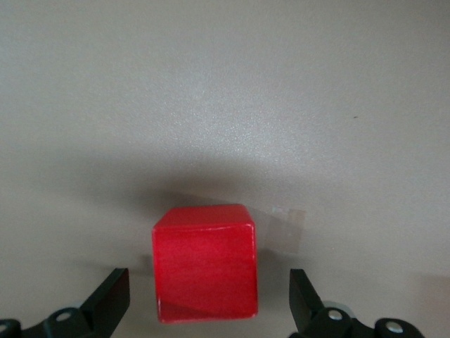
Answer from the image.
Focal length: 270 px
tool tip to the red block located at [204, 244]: 0.05 metres.
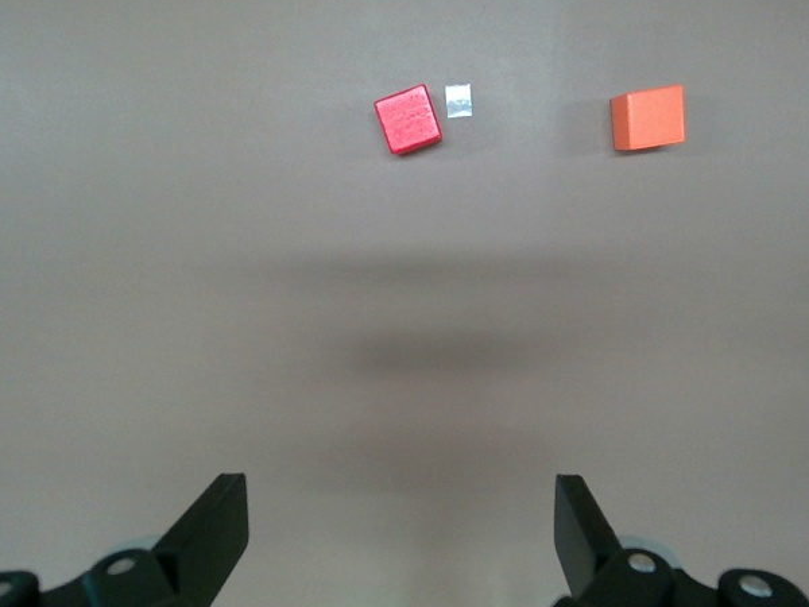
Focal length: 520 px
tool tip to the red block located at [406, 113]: 0.38 metres.
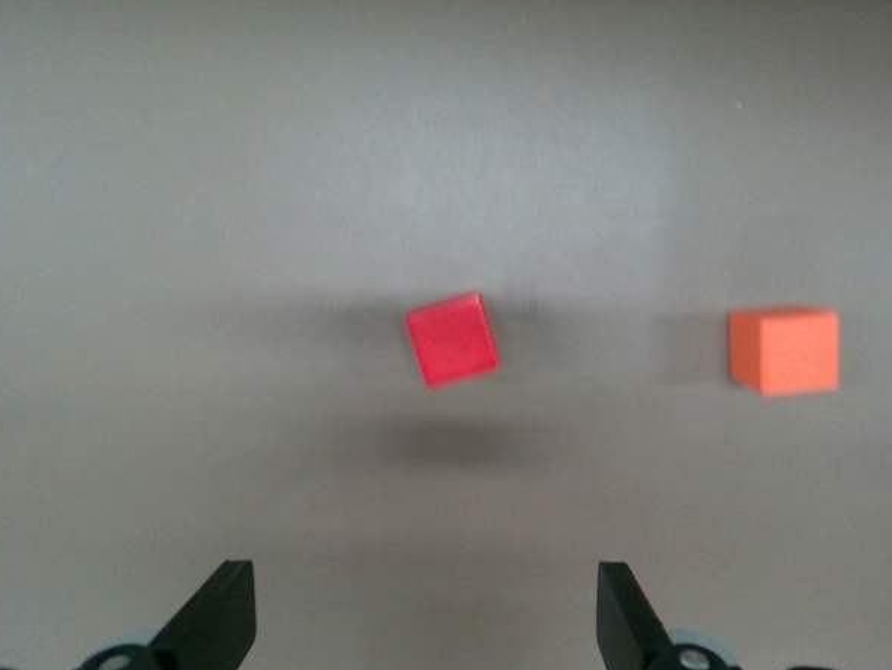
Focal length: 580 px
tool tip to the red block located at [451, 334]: 0.23 metres.
